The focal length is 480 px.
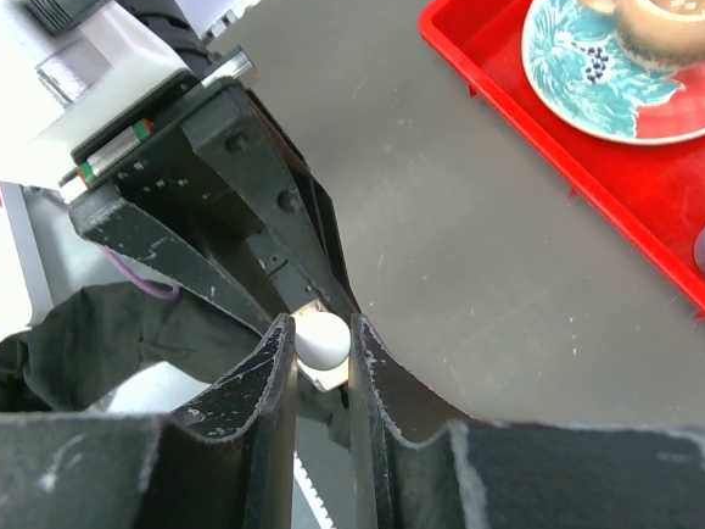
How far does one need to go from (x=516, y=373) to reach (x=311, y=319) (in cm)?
37.5

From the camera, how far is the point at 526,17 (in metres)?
0.47

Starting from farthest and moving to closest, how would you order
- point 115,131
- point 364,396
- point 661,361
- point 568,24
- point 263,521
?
point 568,24 → point 661,361 → point 115,131 → point 364,396 → point 263,521

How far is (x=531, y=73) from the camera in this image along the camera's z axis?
0.46m

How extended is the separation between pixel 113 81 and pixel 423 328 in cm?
40.2

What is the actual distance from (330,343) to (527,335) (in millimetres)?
373

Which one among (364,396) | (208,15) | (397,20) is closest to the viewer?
(364,396)

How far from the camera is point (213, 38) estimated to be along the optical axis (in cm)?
65.8

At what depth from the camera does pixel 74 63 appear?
0.344ft

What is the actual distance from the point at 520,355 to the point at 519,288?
6.4cm

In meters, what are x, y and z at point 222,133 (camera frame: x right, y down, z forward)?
(-0.041, -0.041, 0.148)

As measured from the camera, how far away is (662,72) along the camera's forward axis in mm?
438

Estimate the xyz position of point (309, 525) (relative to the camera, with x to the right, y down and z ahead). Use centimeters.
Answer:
(-4.5, 27.2, 49.5)

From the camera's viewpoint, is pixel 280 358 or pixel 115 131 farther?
pixel 115 131

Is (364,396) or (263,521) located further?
(364,396)

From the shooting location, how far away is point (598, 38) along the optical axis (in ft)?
1.51

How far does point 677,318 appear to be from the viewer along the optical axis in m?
0.42

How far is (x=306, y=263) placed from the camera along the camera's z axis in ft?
0.62

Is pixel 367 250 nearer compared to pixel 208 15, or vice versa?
pixel 367 250

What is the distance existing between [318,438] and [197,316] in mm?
183

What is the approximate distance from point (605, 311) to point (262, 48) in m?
0.51

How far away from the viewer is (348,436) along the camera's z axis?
0.45 m

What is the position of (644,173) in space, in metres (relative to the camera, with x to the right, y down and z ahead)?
(0.268, -0.083, 0.441)
